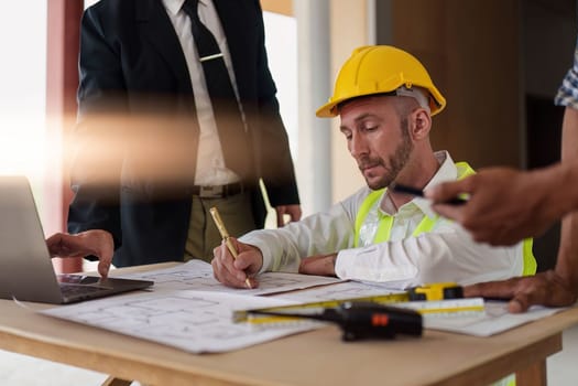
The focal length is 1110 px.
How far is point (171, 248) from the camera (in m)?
2.902
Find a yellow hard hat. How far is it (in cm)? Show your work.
Position in the image: (380, 77)
Endpoints: (336, 82), (427, 73)
Size in pixels = sqrt((427 - 336)^2 + (82 - 73)^2) = 91 px
True size ≈ 21.1 cm
Distance = focal length * true size / size in pixels = 1110 * 21.1 / 91 = 257.4 cm
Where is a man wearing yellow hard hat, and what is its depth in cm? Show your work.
Position in the image: (378, 211)
Endpoints: (345, 277), (428, 74)
Size in pixels = sqrt((428 - 345)^2 + (277 - 74)^2) = 219 px
True size ≈ 50.6 cm
Distance = focal length * true size / size in pixels = 1110 * 50.6 / 219 = 256.5 cm
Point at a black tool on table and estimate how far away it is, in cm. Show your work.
Position in the image: (364, 320)
Endpoints: (250, 311), (422, 326)
Size in pixels = sqrt((422 - 250)^2 + (326 - 311)^2) = 173 px
True size ≈ 25.6 cm
Distance = focal length * true size / size in pixels = 1110 * 25.6 / 173 = 164.3 cm
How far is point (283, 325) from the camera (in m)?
1.728
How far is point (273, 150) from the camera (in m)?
3.104
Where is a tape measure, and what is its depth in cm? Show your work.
Position in the image: (406, 300)
Endpoints: (232, 315), (481, 298)
Size in pixels = sqrt((481 - 232)^2 + (315 - 298)^2) = 250 px
True size ≈ 40.8 cm
Distance = focal length * true size / size in pixels = 1110 * 40.8 / 250 = 181.2 cm
